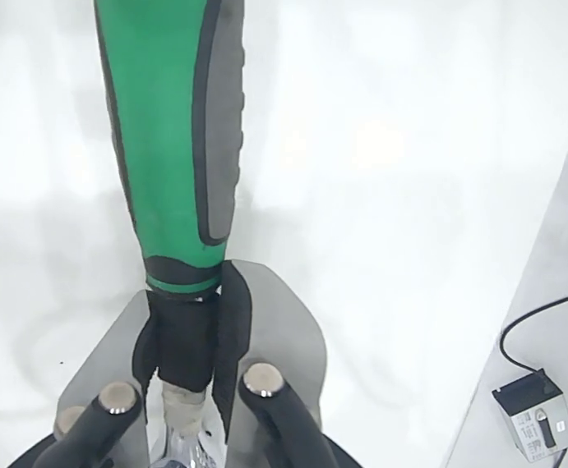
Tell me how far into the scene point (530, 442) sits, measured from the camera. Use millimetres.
960 mm.
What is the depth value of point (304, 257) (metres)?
0.132 m.
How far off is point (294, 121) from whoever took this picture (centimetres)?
11.3 cm.
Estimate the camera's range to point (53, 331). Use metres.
0.133 m.
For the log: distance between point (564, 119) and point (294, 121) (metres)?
0.076 m.
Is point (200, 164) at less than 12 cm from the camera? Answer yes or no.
Yes.
